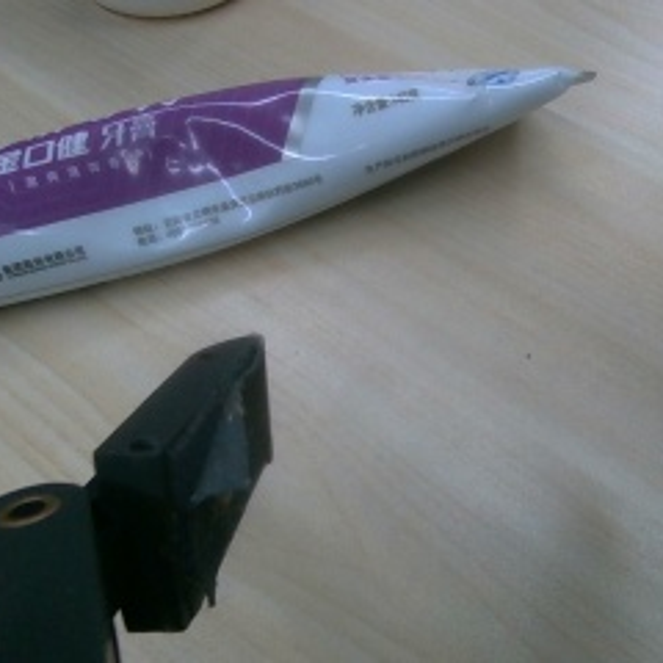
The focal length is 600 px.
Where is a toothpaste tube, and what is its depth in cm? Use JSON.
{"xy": [147, 186], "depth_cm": 13.8}
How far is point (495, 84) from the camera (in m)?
0.14
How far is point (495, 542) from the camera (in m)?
0.12
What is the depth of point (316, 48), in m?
0.20
